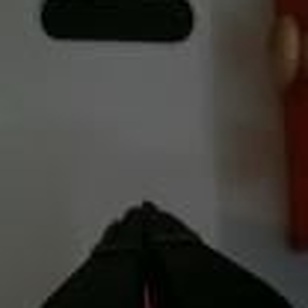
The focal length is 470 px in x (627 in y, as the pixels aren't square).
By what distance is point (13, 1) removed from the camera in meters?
0.271

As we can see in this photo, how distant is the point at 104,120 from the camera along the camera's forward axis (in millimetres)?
261

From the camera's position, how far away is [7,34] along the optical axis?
267 millimetres

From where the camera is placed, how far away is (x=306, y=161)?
24.4cm

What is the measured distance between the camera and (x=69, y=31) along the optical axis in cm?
27.1

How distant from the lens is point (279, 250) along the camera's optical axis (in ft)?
0.837

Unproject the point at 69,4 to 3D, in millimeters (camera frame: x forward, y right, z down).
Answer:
(275, -50, -66)

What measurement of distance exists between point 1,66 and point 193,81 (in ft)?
0.364

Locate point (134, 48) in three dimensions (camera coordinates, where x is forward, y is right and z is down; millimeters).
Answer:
(272, -12, -46)

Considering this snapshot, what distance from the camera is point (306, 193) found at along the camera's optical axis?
24.3 centimetres

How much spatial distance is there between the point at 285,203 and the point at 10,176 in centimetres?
15.2

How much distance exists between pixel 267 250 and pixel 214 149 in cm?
5.0

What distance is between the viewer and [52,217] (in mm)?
245

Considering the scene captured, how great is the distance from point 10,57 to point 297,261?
0.597ft
